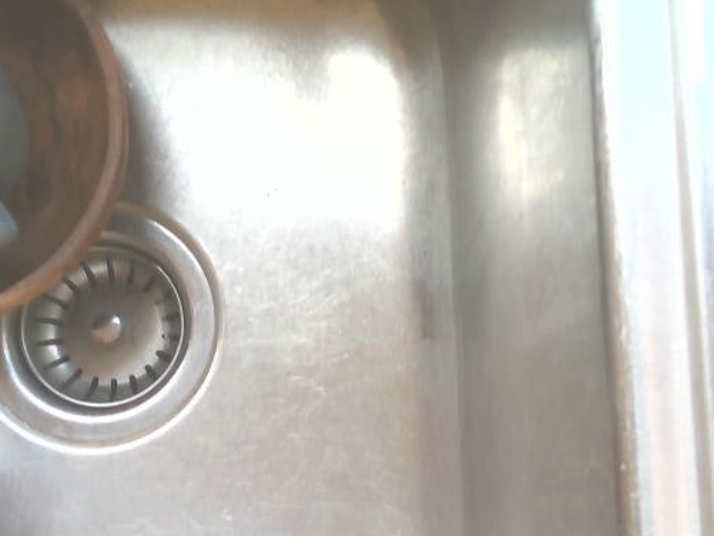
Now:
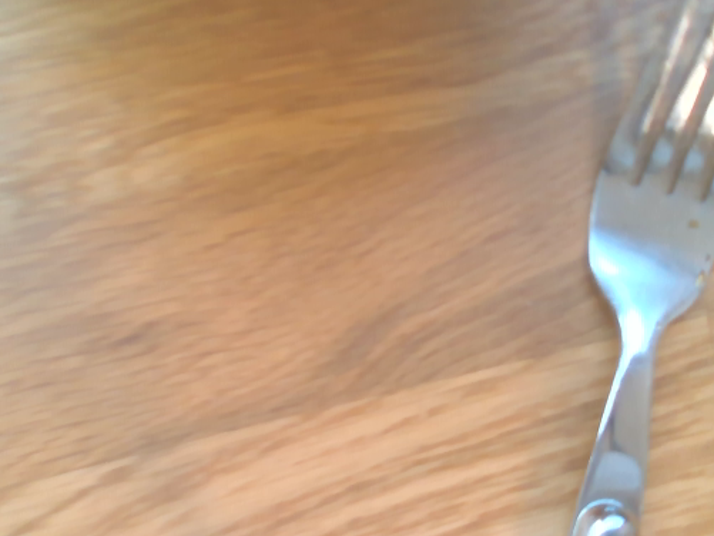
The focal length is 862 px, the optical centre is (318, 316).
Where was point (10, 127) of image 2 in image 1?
out of view
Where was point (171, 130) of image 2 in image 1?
out of view
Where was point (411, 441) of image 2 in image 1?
out of view
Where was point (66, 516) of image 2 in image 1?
out of view
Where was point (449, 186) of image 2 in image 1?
out of view
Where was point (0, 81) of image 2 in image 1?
out of view
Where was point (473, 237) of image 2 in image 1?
out of view
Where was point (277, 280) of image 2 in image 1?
out of view
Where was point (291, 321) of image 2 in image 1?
out of view
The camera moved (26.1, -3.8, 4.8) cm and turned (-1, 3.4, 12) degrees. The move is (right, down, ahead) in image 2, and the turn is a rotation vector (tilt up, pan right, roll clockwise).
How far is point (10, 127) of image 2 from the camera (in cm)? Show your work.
Match in image 1: out of view, so can't triangulate
Depth by eye ≈ 15.2 cm
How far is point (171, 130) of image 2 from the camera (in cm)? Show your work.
Match in image 1: out of view, so can't triangulate
Depth by eye ≈ 15.3 cm
